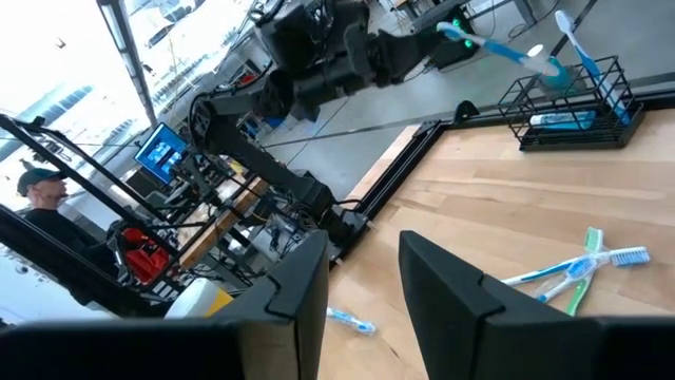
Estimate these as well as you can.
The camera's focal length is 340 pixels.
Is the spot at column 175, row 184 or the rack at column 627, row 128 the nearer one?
the rack at column 627, row 128

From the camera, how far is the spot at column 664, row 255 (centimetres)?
34.3 cm

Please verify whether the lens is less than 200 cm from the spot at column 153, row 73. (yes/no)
no

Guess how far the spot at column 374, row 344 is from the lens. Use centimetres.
51.9 cm

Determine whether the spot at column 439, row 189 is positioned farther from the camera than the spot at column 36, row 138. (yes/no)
no

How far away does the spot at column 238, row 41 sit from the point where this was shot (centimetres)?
503.3 cm

